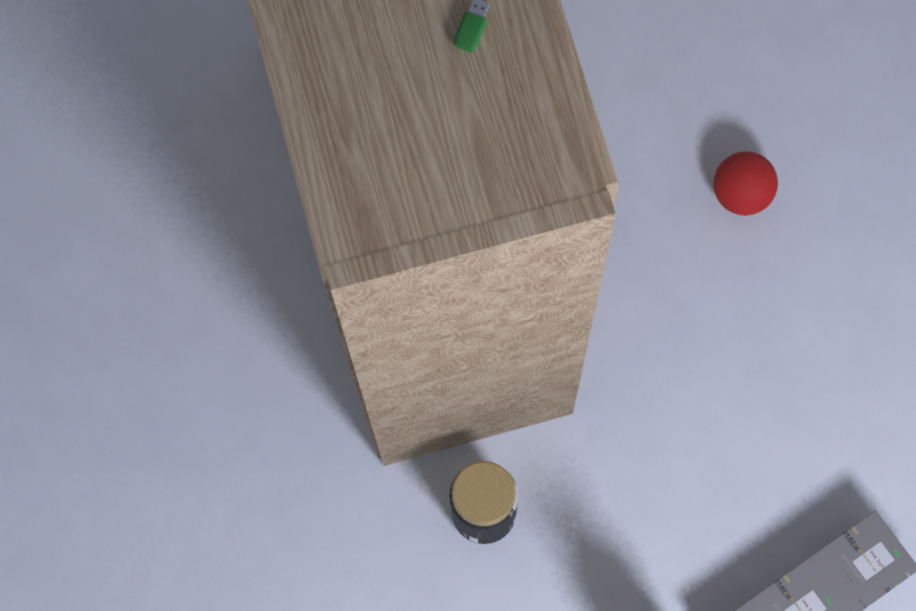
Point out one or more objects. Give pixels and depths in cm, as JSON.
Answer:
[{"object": "ball", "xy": [745, 183], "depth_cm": 190.0}, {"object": "USB stick", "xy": [471, 26], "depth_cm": 129.8}]

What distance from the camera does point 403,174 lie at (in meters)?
1.278

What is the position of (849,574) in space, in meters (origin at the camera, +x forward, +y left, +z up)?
(1.790, -0.377, -0.258)

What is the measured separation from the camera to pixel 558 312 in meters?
1.487

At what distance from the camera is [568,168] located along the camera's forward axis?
50.29 inches

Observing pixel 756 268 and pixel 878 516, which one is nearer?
pixel 878 516

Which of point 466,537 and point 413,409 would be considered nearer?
point 413,409

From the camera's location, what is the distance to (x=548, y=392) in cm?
177.3

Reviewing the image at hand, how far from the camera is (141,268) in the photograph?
1.954 meters

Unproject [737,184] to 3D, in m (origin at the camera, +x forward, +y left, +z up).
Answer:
(1.903, -0.285, 0.123)

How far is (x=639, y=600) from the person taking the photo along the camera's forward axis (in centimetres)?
185.5

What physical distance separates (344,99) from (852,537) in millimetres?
776

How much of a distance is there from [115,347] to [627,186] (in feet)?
1.842

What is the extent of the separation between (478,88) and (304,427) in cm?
69.4

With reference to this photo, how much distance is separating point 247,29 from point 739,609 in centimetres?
81.0

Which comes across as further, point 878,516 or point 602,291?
point 602,291

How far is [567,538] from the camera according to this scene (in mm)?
1873

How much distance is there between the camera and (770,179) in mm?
1908
